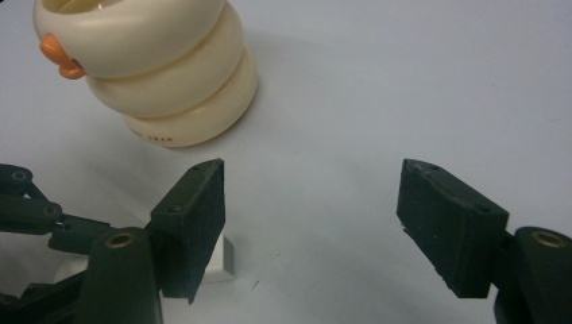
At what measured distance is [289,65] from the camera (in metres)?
0.230

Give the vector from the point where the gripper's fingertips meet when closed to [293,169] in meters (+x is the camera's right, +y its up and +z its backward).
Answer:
(-0.004, 0.004, -0.068)

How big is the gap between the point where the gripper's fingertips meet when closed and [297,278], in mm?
61

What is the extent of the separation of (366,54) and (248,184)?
0.131m

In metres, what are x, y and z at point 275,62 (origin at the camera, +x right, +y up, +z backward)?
(-0.007, 0.080, -0.235)

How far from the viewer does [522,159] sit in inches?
6.09

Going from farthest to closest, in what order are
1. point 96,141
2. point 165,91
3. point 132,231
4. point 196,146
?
point 96,141
point 196,146
point 165,91
point 132,231

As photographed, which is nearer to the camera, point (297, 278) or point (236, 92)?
point (297, 278)

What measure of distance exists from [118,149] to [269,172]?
0.123 metres

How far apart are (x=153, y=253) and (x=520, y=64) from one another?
23.3cm

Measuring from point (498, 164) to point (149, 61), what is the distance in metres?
0.187

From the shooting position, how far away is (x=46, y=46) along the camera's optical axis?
13.4cm

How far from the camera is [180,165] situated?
0.200 metres

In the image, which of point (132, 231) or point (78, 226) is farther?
point (78, 226)

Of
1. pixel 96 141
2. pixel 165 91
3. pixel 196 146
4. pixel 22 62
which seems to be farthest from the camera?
pixel 22 62

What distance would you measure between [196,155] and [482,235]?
0.172 m

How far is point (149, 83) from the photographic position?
151 mm

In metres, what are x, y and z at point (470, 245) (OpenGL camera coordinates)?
(0.044, -0.020, -0.069)

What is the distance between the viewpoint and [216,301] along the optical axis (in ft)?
0.491

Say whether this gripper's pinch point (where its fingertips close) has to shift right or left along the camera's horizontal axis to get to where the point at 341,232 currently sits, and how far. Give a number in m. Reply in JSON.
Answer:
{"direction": "right", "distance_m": 0.021}

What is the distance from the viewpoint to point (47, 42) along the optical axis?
0.134 metres

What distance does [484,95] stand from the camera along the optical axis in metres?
0.180

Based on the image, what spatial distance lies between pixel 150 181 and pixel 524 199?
0.217m

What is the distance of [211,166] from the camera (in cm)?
9.4

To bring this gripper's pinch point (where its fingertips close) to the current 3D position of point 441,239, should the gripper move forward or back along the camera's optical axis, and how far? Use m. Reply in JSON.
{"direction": "back", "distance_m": 0.035}

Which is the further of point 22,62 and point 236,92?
point 22,62

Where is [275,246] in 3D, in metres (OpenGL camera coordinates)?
(-0.005, -0.045, -0.158)
